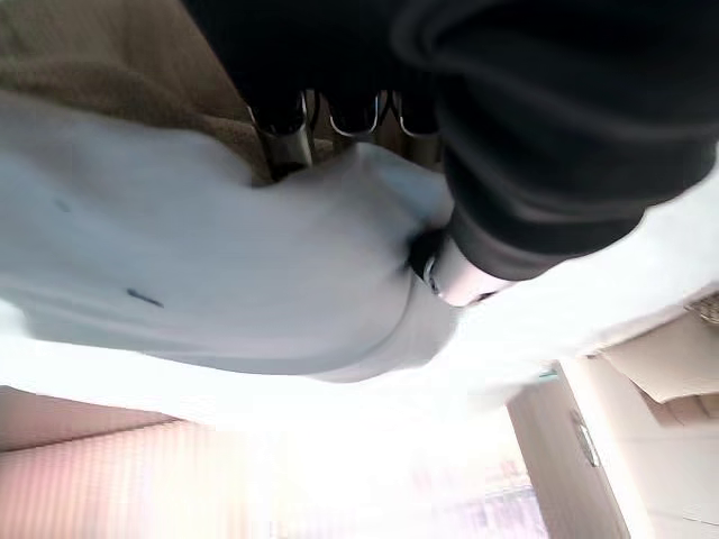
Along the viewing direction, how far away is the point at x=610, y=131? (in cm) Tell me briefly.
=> Approximately 6.2 cm.
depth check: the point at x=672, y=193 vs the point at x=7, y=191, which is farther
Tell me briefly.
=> Farther: the point at x=7, y=191
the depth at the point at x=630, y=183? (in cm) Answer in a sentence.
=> Its depth is about 7.2 cm.
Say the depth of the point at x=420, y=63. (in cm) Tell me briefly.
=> About 7.2 cm.
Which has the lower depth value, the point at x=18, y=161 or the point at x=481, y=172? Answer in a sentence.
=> Pretty sure it's the point at x=481, y=172.
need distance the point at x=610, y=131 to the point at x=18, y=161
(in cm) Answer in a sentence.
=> That's roughly 17.7 cm.
